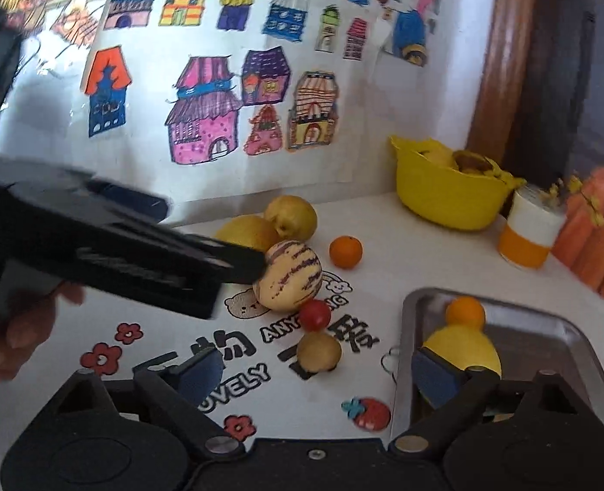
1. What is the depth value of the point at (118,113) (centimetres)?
24.1
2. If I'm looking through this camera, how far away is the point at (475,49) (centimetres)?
45.3
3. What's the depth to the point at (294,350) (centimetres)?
21.7
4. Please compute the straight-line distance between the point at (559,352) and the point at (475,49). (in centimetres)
52.5
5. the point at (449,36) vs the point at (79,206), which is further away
point at (449,36)
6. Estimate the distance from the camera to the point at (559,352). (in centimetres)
22.2
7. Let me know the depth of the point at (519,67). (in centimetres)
40.2
